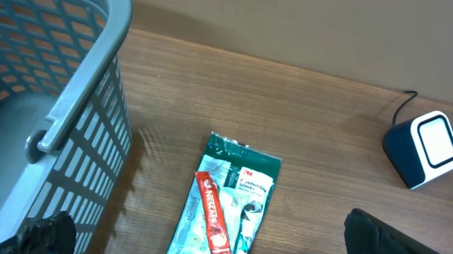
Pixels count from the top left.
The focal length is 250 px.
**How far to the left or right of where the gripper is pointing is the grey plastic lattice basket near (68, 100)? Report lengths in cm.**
Left: 10.0 centimetres.

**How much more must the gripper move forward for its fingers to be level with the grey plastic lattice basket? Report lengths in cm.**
9.1 centimetres.

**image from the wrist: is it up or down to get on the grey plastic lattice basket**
Up.

